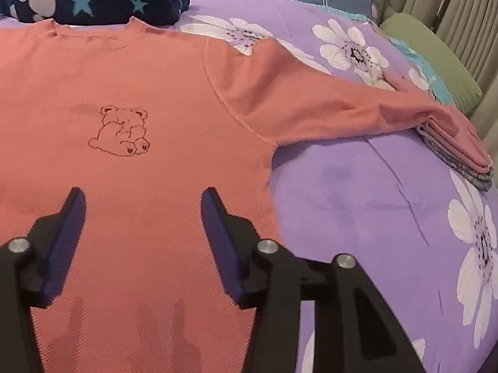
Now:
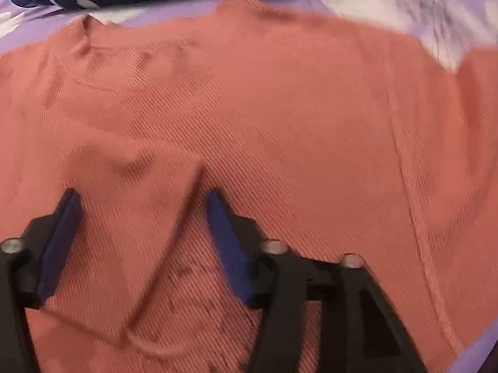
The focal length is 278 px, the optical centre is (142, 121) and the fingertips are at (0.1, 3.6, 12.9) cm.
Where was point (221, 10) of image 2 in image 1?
[128, 26]
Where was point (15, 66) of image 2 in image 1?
[0, 37]
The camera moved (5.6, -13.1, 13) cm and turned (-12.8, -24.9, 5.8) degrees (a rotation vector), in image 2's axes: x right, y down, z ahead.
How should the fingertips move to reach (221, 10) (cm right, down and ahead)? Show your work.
Same point in image 1: (128, 26)
Lens distortion: large, but it has little effect on this depth
Corrected for the turn = (128, 26) rotated by (12.8, 24.9, -5.8) degrees = (245, -66)
Parallax in y = -66 - 10 = -76 px
Pixels from centre = -66 - 121 = -187 px
Depth = (focal length · move down - pixels from centre · move ahead) / parallax = (278 · (-13.1) - (-187) · 13) / (-76) = (-3641.8 - (-2431)) / (-76) = -1210.8 / (-76) = 15.9 cm
Right of the camera ≈ 4.9 cm
Down from the camera ≈ -7.0 cm
Offset = (right, down, depth) - fingertips = (4.9, -7.0, 15.9) - (0.1, 3.6, 12.9) = (4.8, -10.6, 3.0) cm
Is that point where the fingertips would close? no
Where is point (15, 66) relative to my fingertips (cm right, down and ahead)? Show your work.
Same point in image 1: (0, 37)
Lens distortion: too large to triangulate
Depth ≈ 22.2 cm
Right of the camera ≈ -11.1 cm
Down from the camera ≈ -4.9 cm
Offset = (right, down, depth) - fingertips = (-11.1, -4.9, 22.2) - (0.1, 3.6, 12.9) = (-11.2, -8.5, 9.3) cm
Is that point where the fingertips would close? no
